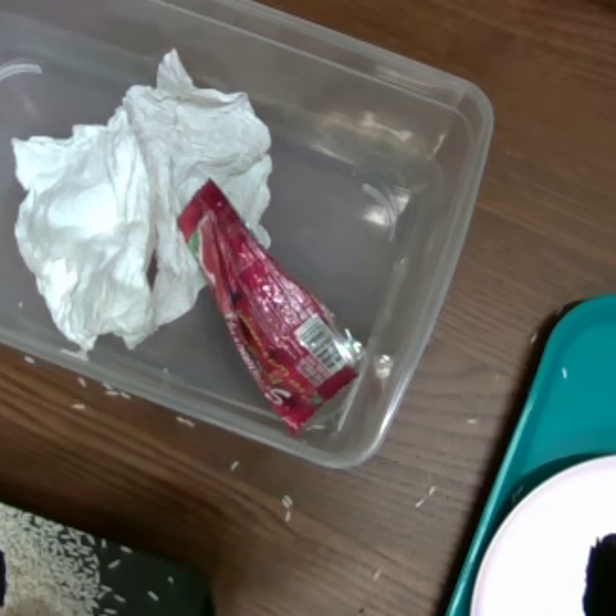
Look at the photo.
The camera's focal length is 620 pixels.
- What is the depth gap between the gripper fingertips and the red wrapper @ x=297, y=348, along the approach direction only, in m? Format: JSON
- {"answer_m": 0.237}
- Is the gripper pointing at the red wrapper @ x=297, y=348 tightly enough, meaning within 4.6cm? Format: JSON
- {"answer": false}
